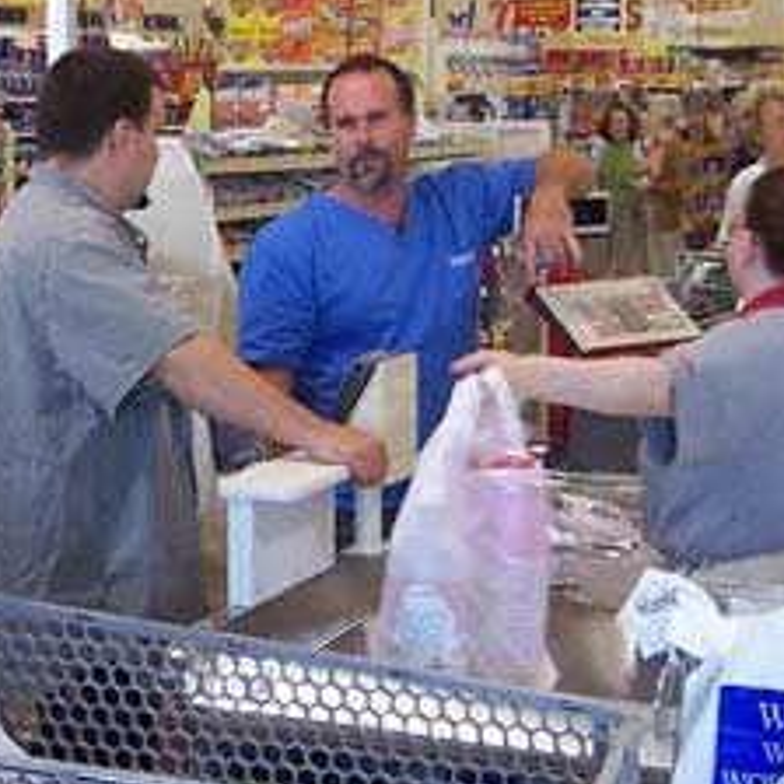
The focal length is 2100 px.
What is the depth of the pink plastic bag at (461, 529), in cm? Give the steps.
Opposite edges: (497, 370), (445, 673)
Actual size ≈ 36.3 cm
Apparent size = sqrt((497 - 445)^2 + (673 - 370)^2) = 307 px
Distance from the camera = focal length * actual size / apparent size = 2100 * 36.3 / 307 = 248.3 cm
